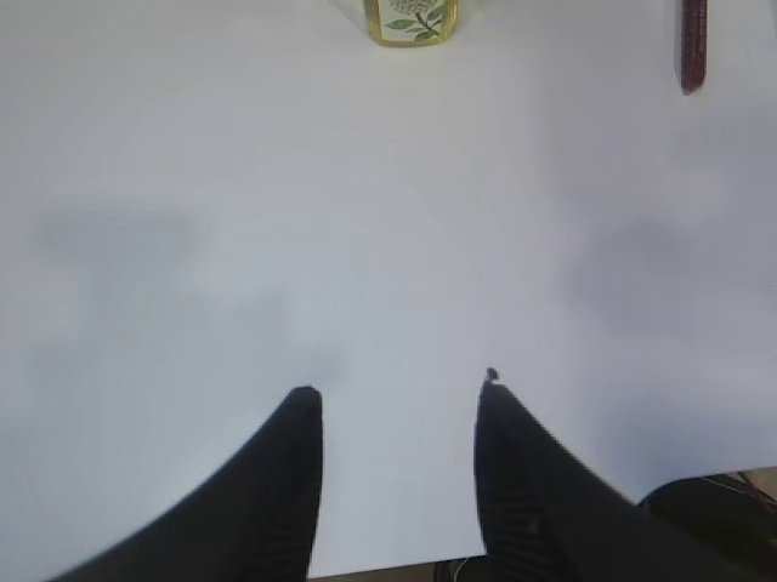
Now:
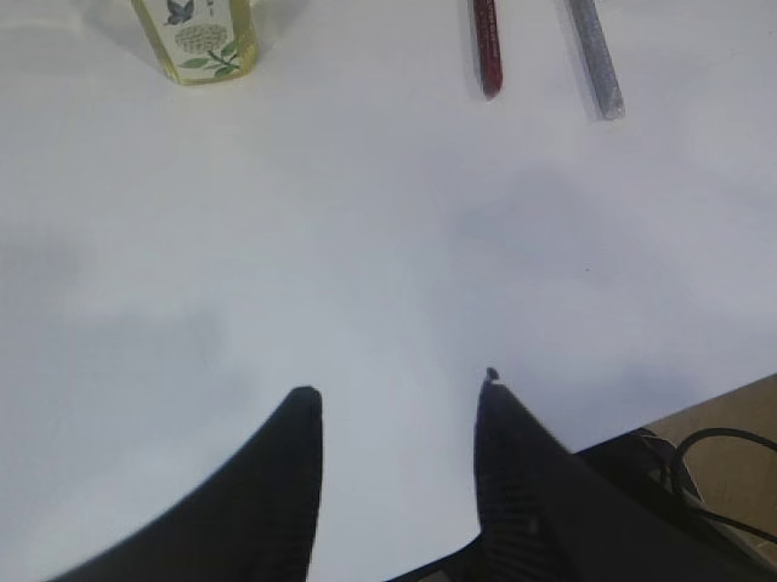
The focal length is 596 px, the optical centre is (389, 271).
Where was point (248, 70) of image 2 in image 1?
[445, 38]
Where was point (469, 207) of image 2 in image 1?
[648, 201]
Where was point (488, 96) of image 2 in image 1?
[686, 90]
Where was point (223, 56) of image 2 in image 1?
[428, 20]
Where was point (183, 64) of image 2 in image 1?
[390, 24]
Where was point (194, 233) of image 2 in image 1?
[371, 185]
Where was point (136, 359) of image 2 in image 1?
[303, 291]
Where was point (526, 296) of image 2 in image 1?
[697, 301]
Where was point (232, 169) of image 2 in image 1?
[415, 130]
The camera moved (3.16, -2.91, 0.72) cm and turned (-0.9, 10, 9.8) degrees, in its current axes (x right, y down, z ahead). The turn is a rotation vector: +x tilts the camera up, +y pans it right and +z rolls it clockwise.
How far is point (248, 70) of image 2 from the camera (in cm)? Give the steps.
Match in image 1: (445, 38)
Lens distortion: small
Corrected for the turn = (445, 38) rotated by (0.9, -10, -9.8) degrees = (299, 29)
Parallax in x = 299 - 248 = 51 px
Pixels from centre = 299 - 389 = -90 px
Depth = (focal length * move right - pixels from centre * move ahead) / parallax = (596 * 3.16 - (-90) * 0.72) / 51 = (1883.36 - (-64.8)) / 51 = 1948.16 / 51 = 38.2 cm
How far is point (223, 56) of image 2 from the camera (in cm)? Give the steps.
Match in image 1: (428, 20)
Lens distortion: small
Corrected for the turn = (428, 20) rotated by (0.9, -10, -9.8) degrees = (279, 12)
Parallax in x = 279 - 223 = 56 px
Pixels from centre = 279 - 389 = -110 px
Depth = (focal length * move right - pixels from centre * move ahead) / parallax = (596 * 3.16 - (-110) * 0.72) / 56 = (1883.36 - (-79.2)) / 56 = 1962.56 / 56 = 35.0 cm
